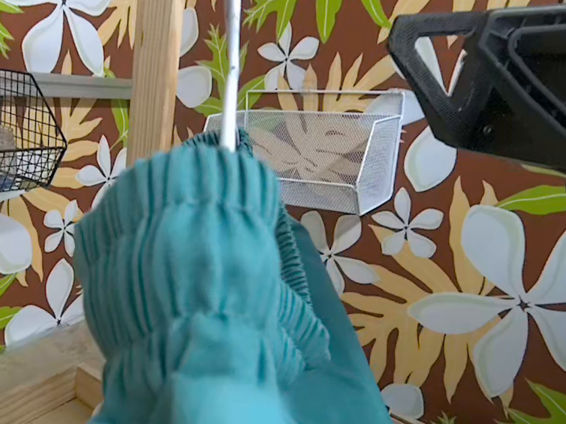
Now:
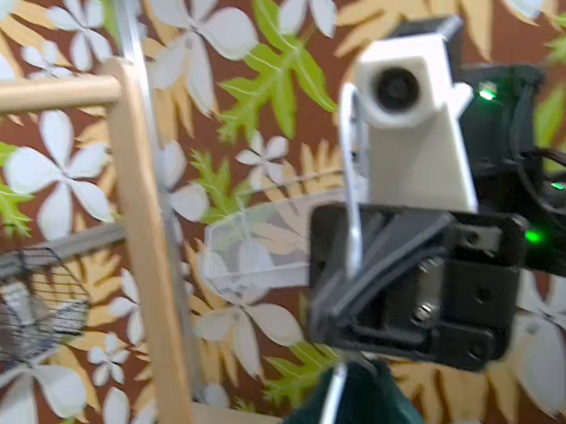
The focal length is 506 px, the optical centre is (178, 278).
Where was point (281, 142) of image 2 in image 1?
[313, 44]
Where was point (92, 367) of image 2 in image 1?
[45, 230]
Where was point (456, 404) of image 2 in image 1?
[402, 364]
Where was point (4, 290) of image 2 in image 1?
out of view
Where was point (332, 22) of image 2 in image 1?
out of view
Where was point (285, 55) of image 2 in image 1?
out of view
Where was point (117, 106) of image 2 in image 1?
out of view
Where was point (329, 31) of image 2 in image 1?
out of view
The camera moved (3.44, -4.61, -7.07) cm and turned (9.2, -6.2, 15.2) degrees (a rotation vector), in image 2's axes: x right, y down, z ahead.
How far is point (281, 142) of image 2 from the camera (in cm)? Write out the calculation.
In image 1: (313, 44)
Lens distortion: small, but non-square pixels can throw off triangulation
Depth ≈ 87.3 cm
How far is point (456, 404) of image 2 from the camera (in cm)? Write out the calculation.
In image 1: (402, 364)
Lens distortion: small, but non-square pixels can throw off triangulation
Depth ≈ 80.9 cm
